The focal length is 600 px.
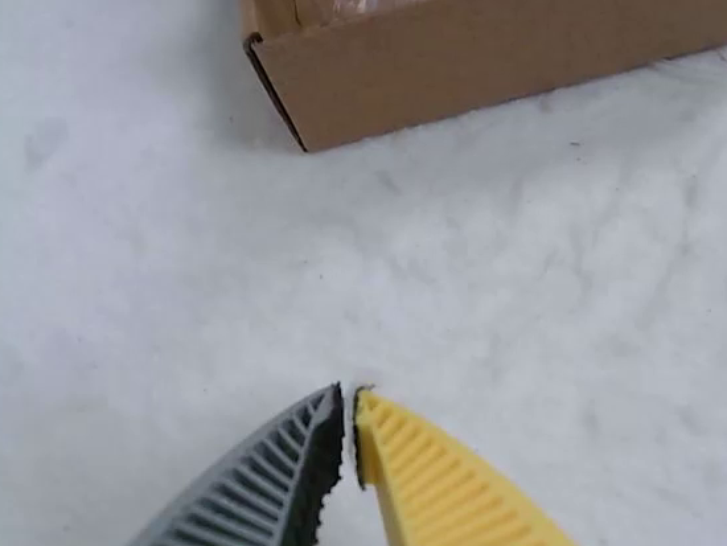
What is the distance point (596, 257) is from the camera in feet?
0.57

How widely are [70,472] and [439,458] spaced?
12.6cm

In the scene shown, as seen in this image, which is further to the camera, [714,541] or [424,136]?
[424,136]

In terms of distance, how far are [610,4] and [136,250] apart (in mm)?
170

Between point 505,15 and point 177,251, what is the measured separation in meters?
0.13

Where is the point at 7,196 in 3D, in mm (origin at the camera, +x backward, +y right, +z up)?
(-236, -137, 30)

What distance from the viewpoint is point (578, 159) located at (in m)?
0.19

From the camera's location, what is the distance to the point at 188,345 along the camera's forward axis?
0.625ft

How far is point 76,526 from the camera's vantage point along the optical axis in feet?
0.56

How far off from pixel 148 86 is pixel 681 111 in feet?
0.65

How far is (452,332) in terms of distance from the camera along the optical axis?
17.4cm

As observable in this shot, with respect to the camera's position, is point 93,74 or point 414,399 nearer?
point 414,399

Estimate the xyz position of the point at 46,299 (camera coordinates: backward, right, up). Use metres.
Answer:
(-0.210, -0.109, -0.009)

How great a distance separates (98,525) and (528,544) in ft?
0.44

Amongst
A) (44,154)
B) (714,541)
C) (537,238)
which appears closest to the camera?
(714,541)

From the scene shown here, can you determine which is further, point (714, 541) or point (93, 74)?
point (93, 74)

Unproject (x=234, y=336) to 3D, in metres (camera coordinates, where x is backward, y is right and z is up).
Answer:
(-0.188, -0.040, -0.020)

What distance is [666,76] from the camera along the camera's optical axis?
19.7 cm

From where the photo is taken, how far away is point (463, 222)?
0.621 ft

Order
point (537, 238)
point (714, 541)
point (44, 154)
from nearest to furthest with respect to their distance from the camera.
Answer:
point (714, 541), point (537, 238), point (44, 154)

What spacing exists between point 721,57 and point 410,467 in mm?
178

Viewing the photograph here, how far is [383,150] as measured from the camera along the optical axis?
209 millimetres

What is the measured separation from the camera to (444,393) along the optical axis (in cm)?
16.7
